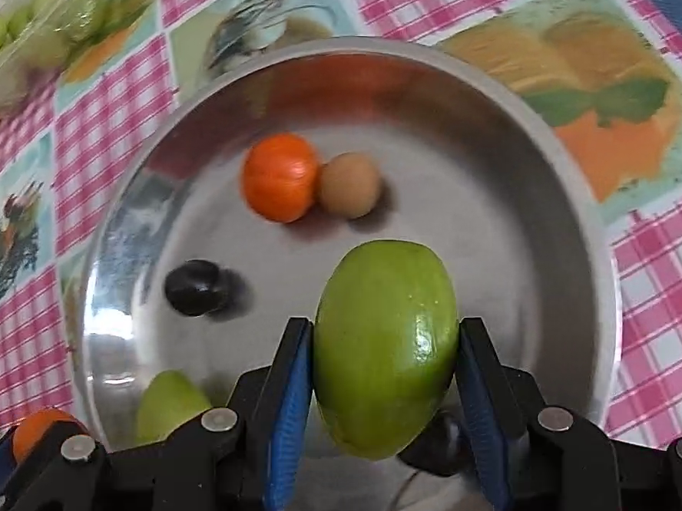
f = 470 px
required jaw opening for the green mango seen at 389,319 ... 1.3 inches
range to the steel bowl seen at 482,184 ... 7.2 inches
the green mango seen at 389,319 depth estimate ... 4.0 inches
